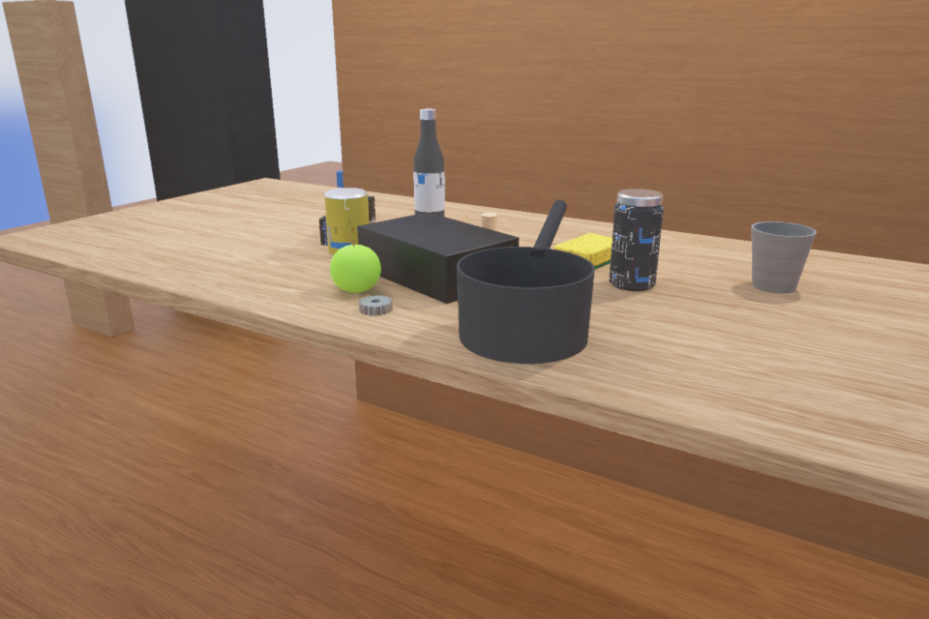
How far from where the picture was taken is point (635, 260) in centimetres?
102.9

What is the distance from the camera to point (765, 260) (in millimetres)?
1032

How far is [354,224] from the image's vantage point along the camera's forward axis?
1192 millimetres

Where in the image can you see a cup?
(779,254)

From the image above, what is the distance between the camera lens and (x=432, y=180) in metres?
1.342

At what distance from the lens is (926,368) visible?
2.650 feet

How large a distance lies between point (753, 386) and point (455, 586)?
3.625 feet

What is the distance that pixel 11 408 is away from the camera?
2442 millimetres

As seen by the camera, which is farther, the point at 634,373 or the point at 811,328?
the point at 811,328

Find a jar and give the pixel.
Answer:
(636,239)

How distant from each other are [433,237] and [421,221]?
0.099 meters

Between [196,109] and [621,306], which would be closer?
[621,306]

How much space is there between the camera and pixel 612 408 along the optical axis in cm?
72.3

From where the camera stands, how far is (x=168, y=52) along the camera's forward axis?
9.283ft

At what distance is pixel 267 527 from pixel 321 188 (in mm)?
907

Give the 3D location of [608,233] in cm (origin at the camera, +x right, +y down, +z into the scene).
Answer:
(28.2, -14.9, 136.6)

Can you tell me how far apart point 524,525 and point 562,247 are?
969 mm

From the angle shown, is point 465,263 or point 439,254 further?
point 439,254

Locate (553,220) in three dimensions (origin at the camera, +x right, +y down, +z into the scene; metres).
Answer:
(0.128, -0.130, 1.009)
